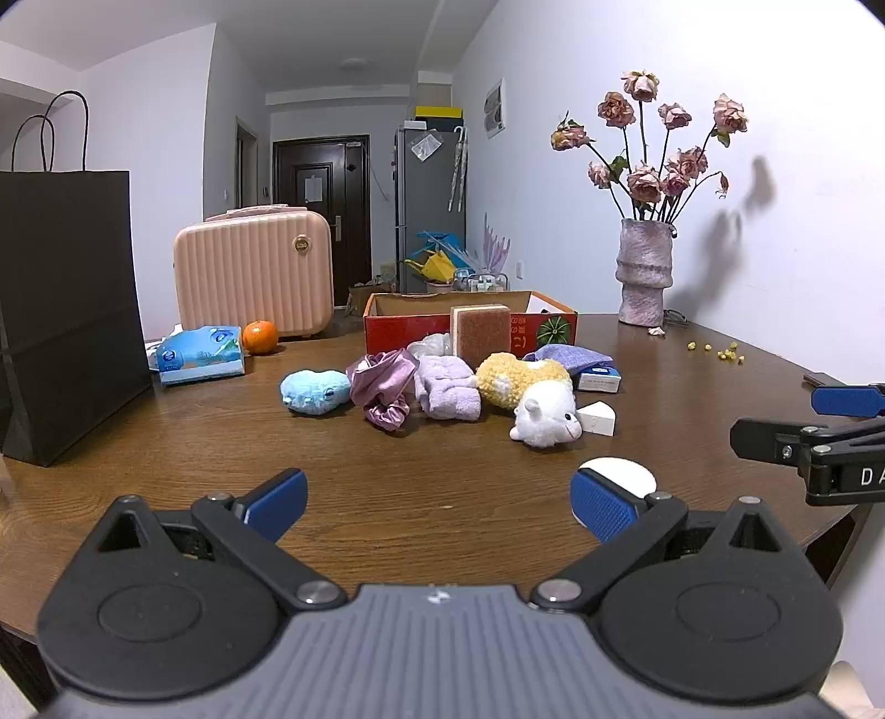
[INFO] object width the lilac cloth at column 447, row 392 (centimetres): 7
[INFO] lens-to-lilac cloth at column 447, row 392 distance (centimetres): 42
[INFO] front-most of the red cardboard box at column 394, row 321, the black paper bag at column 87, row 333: black paper bag
